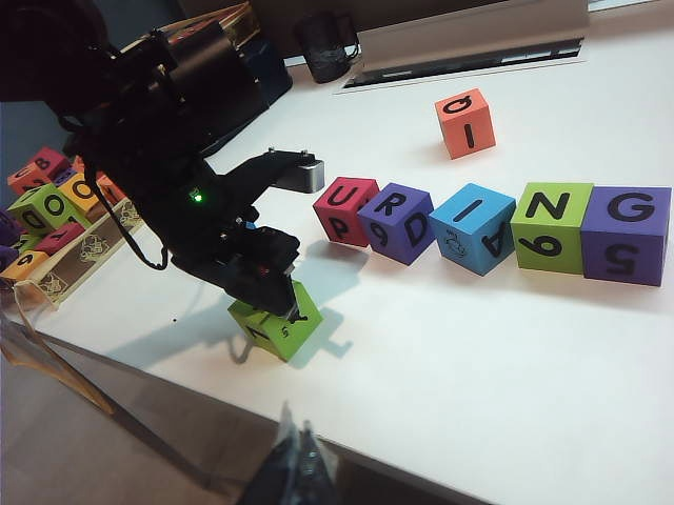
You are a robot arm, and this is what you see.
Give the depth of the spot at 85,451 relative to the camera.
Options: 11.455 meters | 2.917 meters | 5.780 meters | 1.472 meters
1.472 meters
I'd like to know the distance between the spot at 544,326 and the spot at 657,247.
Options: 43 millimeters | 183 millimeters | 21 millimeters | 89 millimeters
89 millimeters
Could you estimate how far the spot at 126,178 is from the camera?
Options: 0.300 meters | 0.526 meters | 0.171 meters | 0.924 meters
0.300 meters
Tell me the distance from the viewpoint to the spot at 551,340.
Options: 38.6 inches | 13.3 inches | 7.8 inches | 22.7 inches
13.3 inches
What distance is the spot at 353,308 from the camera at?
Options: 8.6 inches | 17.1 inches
17.1 inches
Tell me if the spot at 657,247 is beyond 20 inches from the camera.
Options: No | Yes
No
